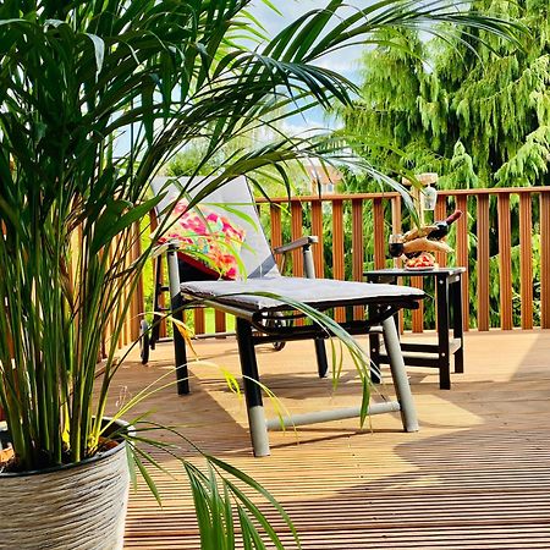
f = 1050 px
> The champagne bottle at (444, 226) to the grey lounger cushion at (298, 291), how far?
1.18 metres
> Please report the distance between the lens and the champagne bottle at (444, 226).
4.48 metres
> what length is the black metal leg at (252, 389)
0.44 metres
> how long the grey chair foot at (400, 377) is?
0.38 metres
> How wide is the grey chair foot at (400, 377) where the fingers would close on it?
0.05 metres
